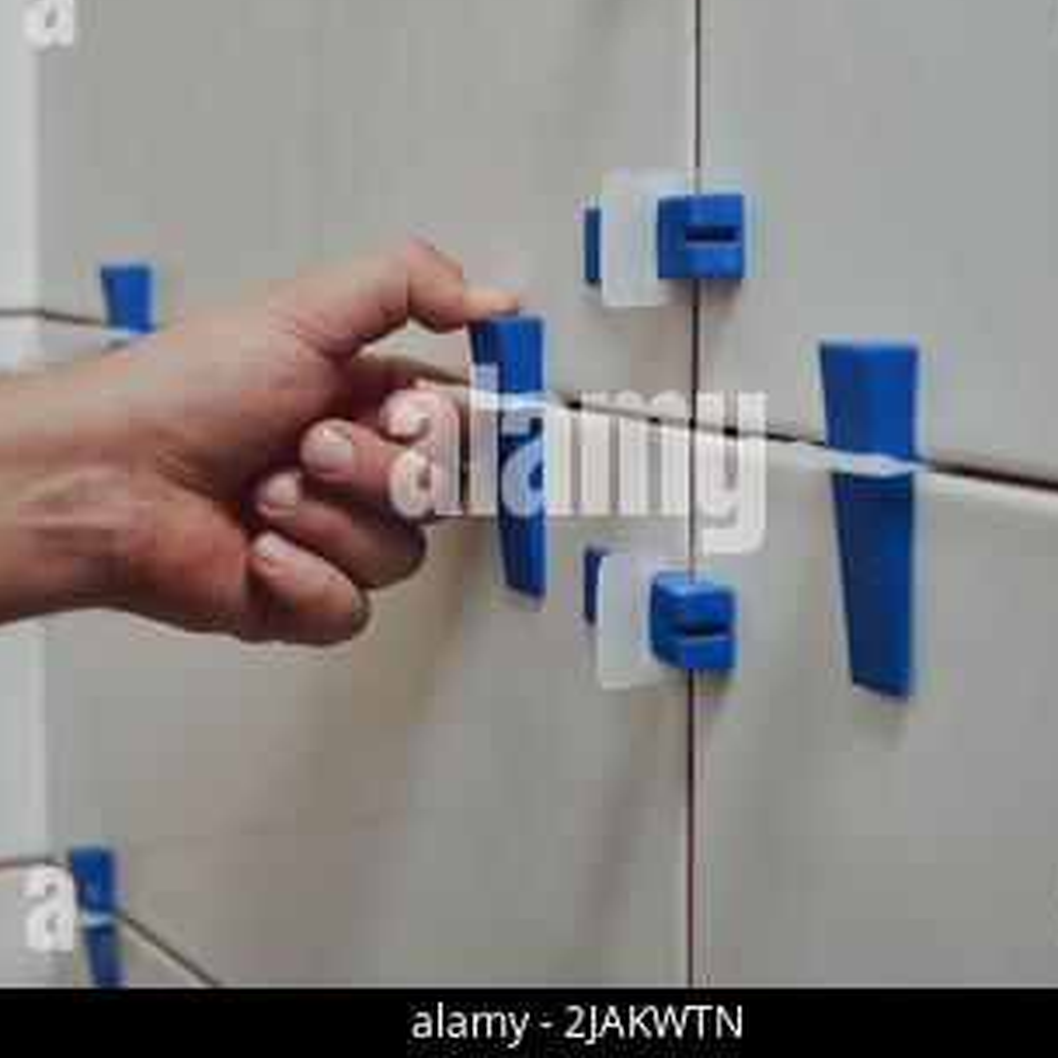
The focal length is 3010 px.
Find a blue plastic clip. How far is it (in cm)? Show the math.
Pixel: (875, 502)
Edge pixels: (868, 342), (882, 690)
Apparent size = √((882 − 868)² + (690 − 342)²) = 348 px
Actual size ≈ 8.0 cm
Distance = focal length × actual size ÷ apparent size = 3010 × 8.0 ÷ 348 = 69.2 cm
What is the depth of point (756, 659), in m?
0.749
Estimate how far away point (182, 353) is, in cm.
83.4
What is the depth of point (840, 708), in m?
0.723
